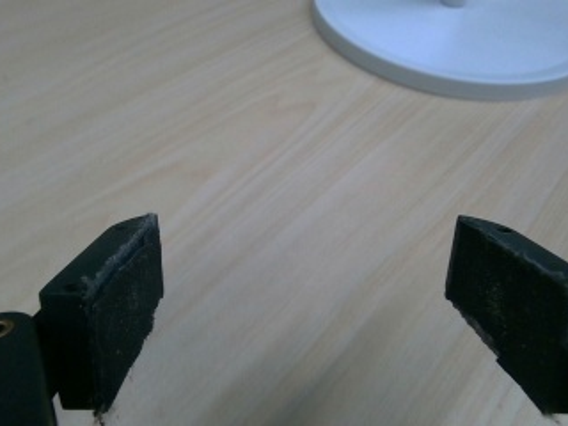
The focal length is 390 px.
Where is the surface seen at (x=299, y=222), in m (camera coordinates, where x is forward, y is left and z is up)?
(0.183, -0.007, -0.005)

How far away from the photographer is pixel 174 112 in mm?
227

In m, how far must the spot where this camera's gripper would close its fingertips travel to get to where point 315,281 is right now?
0.06

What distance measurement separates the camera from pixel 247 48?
0.890ft

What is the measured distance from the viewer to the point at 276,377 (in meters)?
0.14

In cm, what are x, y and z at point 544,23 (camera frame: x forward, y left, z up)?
(27.8, -18.5, 13.5)

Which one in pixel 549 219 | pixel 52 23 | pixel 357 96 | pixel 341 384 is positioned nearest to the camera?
pixel 341 384

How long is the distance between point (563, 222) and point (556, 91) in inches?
4.07

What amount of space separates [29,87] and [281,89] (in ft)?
0.54

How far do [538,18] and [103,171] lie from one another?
0.32 m

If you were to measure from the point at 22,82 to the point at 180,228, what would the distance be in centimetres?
17.1

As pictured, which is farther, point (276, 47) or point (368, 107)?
point (276, 47)

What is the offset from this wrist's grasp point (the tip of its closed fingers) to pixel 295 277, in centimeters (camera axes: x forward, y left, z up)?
(5.1, 0.1, -2.0)

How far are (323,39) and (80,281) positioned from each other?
259mm

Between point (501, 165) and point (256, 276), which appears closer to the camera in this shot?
point (256, 276)

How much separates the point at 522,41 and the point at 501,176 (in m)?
0.12

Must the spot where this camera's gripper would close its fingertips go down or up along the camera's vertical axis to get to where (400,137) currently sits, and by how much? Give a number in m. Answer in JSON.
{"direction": "up", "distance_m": 0.050}

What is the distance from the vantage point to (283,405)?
136 mm

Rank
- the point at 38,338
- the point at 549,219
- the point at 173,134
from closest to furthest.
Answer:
the point at 38,338 → the point at 549,219 → the point at 173,134

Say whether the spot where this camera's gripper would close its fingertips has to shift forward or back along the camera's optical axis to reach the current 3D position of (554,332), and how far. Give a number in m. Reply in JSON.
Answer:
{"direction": "back", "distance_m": 0.045}

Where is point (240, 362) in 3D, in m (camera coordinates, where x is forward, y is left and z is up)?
(0.144, 0.016, -0.056)

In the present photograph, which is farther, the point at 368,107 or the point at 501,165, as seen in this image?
the point at 368,107

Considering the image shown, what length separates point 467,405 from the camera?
137mm

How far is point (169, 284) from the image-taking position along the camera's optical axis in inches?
6.36

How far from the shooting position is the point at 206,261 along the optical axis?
169 millimetres

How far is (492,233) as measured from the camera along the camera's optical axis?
8.5 cm

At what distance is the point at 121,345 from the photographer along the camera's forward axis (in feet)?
0.24
